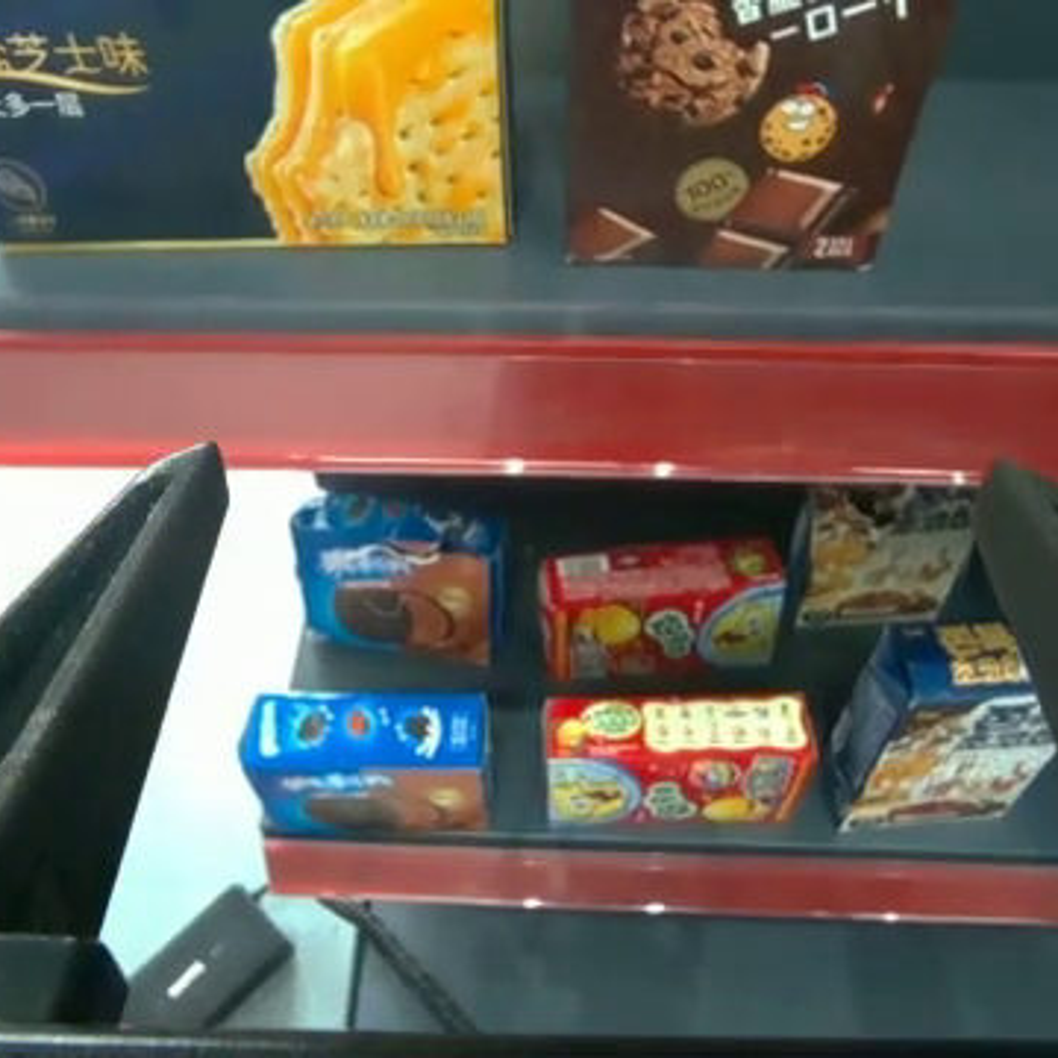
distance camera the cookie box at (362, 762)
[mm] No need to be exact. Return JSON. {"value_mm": 515}
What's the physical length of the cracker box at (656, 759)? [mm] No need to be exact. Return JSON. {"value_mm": 145}
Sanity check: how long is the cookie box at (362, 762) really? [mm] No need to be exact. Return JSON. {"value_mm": 131}
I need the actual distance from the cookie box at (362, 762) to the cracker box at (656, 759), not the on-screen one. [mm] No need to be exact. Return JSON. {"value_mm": 159}
